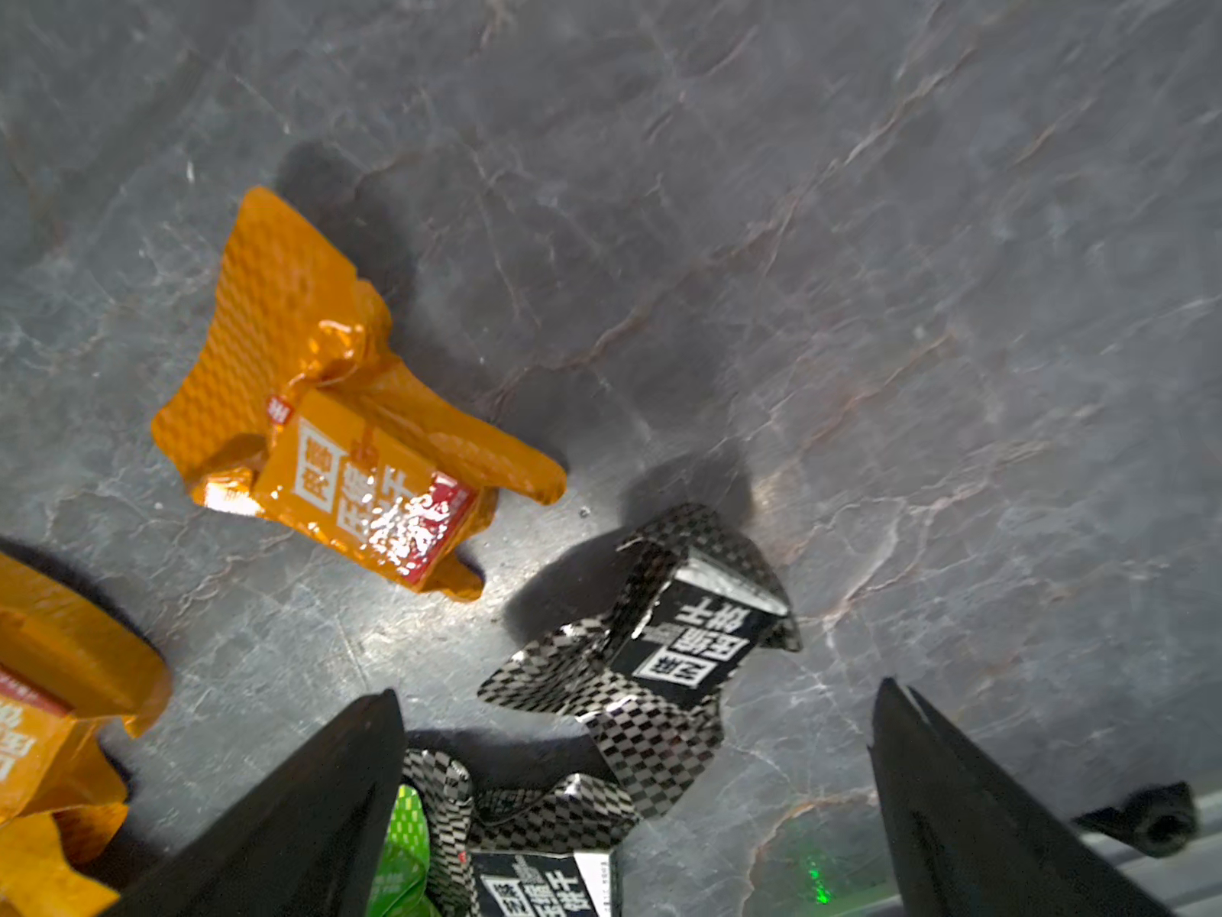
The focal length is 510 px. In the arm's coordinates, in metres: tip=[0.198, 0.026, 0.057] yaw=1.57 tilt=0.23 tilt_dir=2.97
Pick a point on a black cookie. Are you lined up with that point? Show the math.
Black cookie: pixel (668, 643)
Where the gripper would land: (626, 636)
Gap right in the image: about 0.011 m
Gap up in the image: about -0.002 m
Image right, in the arm's axes = (cos(yaw), sin(yaw)) = (cos(1.57), sin(1.57)) = (0.001, 1.000)
Image up, in the arm's axes = (-sin(yaw), cos(yaw)) = (-1.000, 0.001)
Move = gap right * image right + gap up * image up = 0.011 * (0.001, 1.000) + (-0.002) * (-1.000, 0.001) = (0.002, 0.011) m
Goal = tip + move = (0.198, 0.026) + (0.002, 0.011) = (0.200, 0.037) m
Distance to move = sqrt(0.002^2 + 0.011^2) = 0.011 m
Lined up (within 0.02 m)? 0.011 < 0.02, so yes
